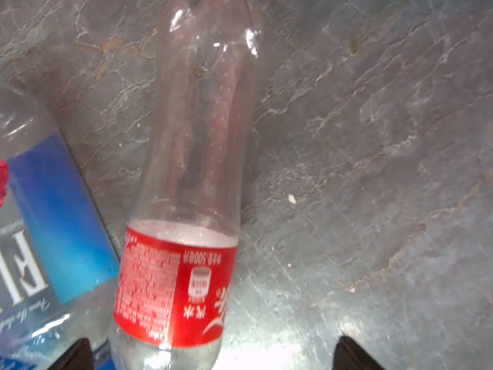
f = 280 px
Splitting the picture with one vertical line so the blue-labelled bottle near column 3, row 183 and the red-labelled bottle near column 179, row 252 land on different sides, which side gets the red-labelled bottle near column 179, row 252: right or left?
=> right
Would someone who claims the blue-labelled bottle near column 3, row 183 lies right of the image centre be mistaken?
=> yes
